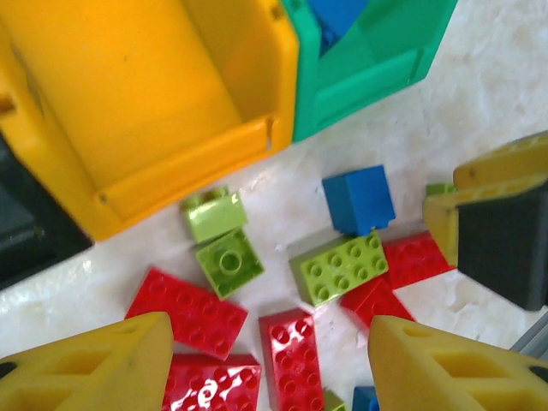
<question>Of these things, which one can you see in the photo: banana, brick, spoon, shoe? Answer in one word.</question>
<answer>Brick</answer>
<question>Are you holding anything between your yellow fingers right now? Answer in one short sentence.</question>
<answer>No, I don't appear to be holding anything between my fingers.</answer>
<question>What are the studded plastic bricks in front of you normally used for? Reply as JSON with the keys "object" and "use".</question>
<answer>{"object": "studded plastic bricks", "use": "building toy structures"}</answer>
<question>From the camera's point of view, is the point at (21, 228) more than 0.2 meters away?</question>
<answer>No.</answer>
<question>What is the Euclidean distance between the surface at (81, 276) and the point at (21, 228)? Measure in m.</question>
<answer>0.056 meters.</answer>
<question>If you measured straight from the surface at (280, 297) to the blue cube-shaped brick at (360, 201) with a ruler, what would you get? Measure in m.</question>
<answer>0.084 meters.</answer>
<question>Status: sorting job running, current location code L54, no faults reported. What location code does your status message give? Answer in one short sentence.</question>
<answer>The location code is L54.</answer>
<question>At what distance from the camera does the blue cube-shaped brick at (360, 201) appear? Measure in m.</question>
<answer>0.219 meters.</answer>
